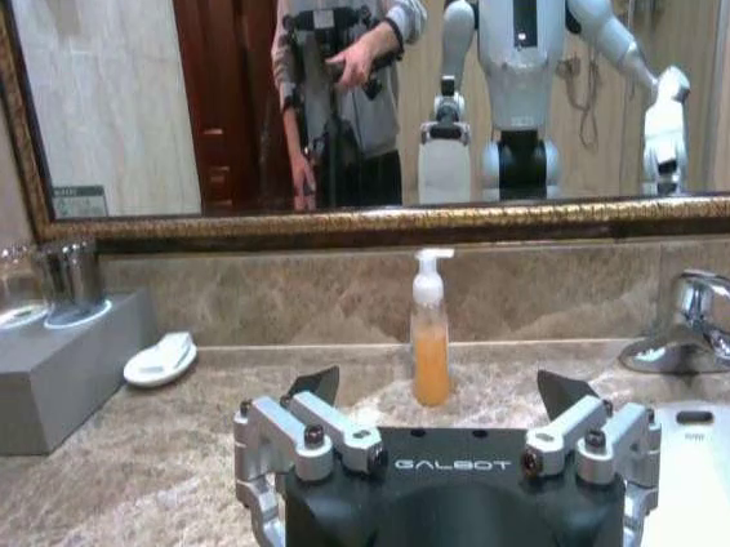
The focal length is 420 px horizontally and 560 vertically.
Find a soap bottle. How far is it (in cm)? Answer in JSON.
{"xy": [428, 320], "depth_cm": 49.2}
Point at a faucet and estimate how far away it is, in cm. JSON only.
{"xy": [686, 343], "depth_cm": 50.6}
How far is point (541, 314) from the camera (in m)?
0.593
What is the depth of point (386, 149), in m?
1.497
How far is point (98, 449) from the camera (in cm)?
45.6
